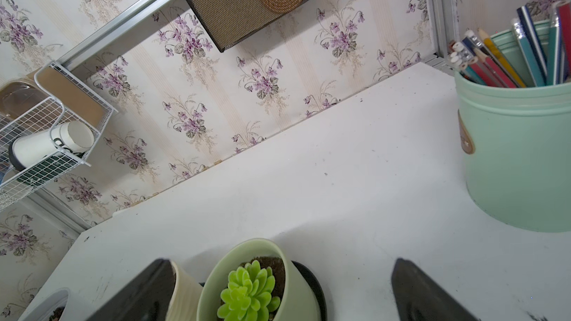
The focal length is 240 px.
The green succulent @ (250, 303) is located 0.153 metres from the end effector's fingertips.
